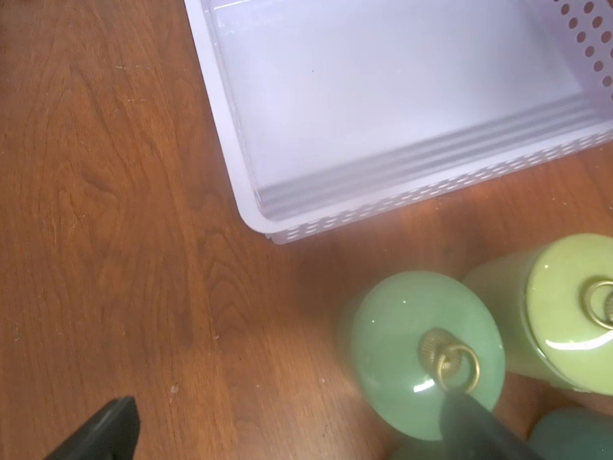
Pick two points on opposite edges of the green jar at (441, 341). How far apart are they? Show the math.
Physical size ≈ 7.7 cm
Opposite edges: (361, 389), (489, 313)
Apparent size = √((489 − 361)² + (389 − 313)²) = 149 px
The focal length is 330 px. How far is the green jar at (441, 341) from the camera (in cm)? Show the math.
Distance from the camera = focal length × physical size ÷ apparent size = 330 × 7.7 ÷ 149 = 17.1 cm
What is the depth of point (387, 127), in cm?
29.5
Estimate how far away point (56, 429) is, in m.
0.238
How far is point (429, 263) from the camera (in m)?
0.266
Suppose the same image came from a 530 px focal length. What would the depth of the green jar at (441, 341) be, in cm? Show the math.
Distance from the camera = focal length × physical size ÷ apparent size = 530 × 7.7 ÷ 149 = 27.4 cm
